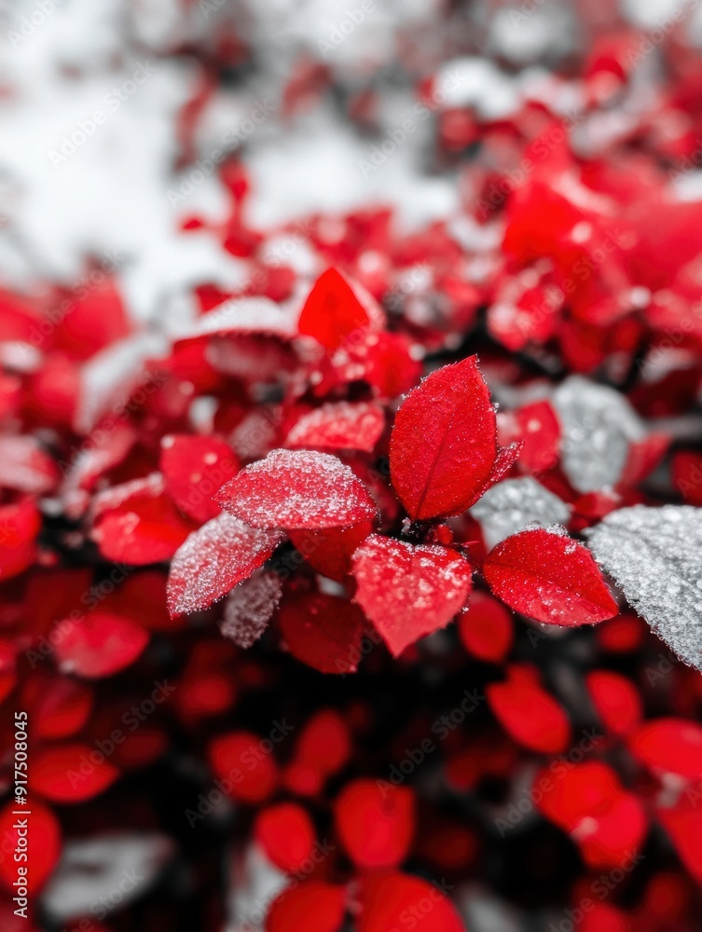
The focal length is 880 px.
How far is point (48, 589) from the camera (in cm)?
22.4
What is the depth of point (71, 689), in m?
0.235
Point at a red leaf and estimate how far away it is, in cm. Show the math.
Location: (444, 442)
Endpoints: (427, 516), (464, 360)
Size in the image = √((464 - 427)² + (516 - 360)²) = 160 px
Actual size ≈ 3.0 cm
Distance from the camera = focal length × actual size / size in the image = 880 × 3.0 / 160 = 16.5 cm
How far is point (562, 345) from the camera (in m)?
0.241
